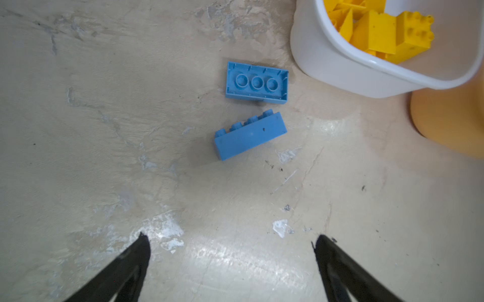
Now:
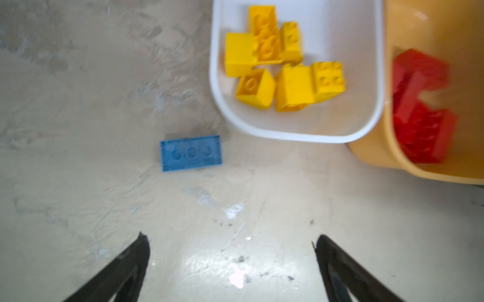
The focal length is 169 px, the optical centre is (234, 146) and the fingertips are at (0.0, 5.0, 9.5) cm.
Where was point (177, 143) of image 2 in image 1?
[244, 69]
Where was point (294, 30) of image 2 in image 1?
out of view
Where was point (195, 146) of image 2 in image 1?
[261, 76]
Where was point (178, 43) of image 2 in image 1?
out of view
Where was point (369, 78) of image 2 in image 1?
[468, 33]
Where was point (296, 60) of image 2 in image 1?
[379, 10]
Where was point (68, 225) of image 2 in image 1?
[119, 128]
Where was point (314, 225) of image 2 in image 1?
[366, 191]
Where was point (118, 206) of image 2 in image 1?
[172, 123]
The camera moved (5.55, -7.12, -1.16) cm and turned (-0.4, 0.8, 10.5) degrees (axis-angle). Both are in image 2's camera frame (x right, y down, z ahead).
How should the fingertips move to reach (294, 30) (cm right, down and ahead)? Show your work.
In image 1: out of view, so can't triangulate
Estimated depth ≈ 19.0 cm
Right of the camera ≈ 6.7 cm
Down from the camera ≈ -12.3 cm
Offset = (right, down, depth) - fingertips = (6.7, -12.3, 19.0) - (0.0, 5.0, 9.5) = (6.7, -17.3, 9.5) cm
Would closing now pinch that exact spot? no
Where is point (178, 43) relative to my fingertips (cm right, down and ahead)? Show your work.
In image 1: out of view, so can't triangulate
Estimated depth ≈ 20.2 cm
Right of the camera ≈ -6.7 cm
Down from the camera ≈ -11.6 cm
Offset = (right, down, depth) - fingertips = (-6.7, -11.6, 20.2) - (0.0, 5.0, 9.5) = (-6.7, -16.6, 10.7) cm
Would closing now pinch that exact spot? no
